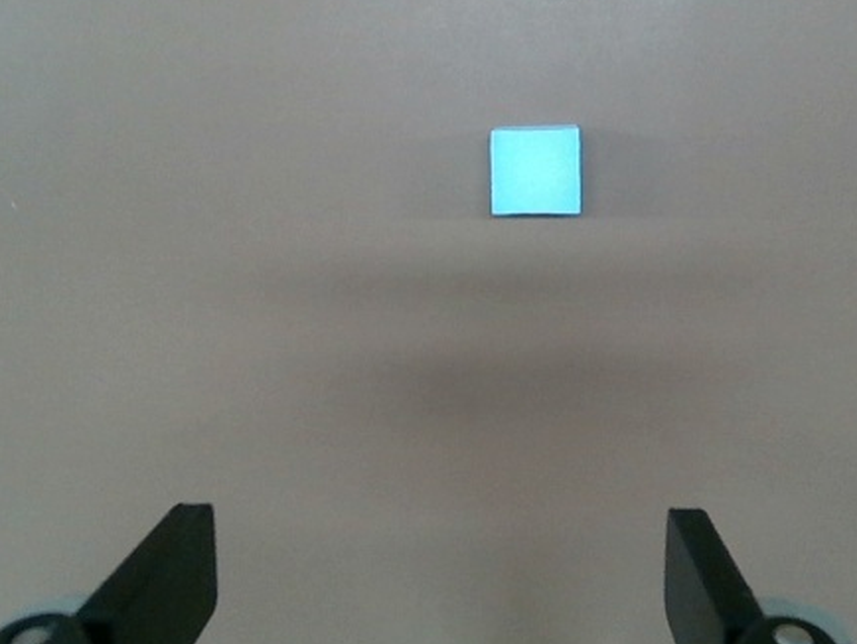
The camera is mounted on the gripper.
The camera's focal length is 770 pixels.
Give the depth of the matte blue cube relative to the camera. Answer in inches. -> 21.2 in
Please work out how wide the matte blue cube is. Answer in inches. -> 2.4 in
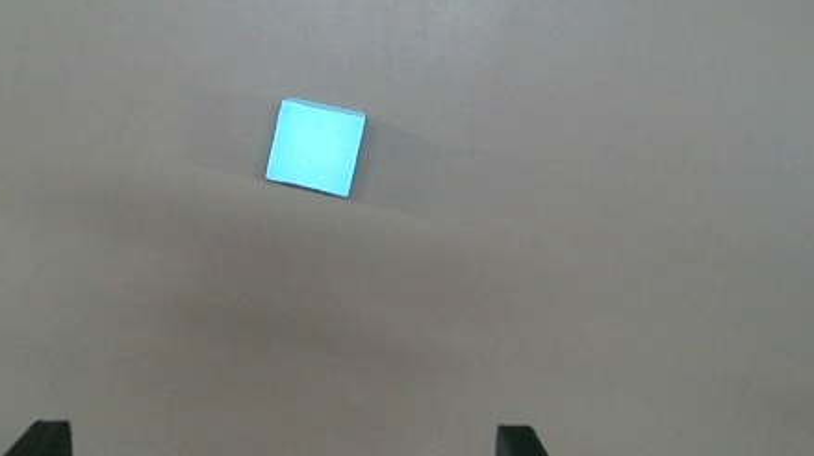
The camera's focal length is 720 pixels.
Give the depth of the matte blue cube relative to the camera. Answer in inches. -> 20.6 in
